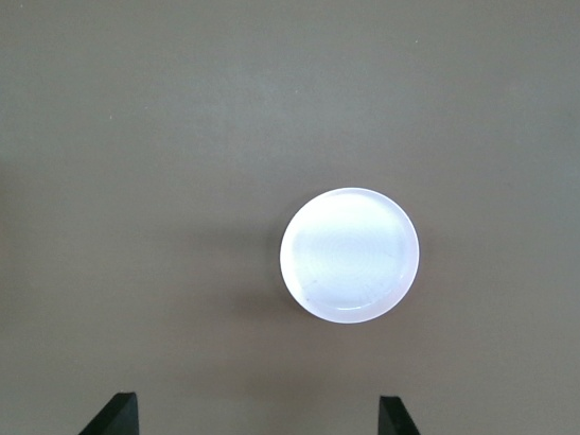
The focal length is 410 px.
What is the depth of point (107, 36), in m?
0.508
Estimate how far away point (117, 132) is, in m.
0.532
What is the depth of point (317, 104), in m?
0.525
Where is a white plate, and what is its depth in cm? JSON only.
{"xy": [348, 257], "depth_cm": 56.5}
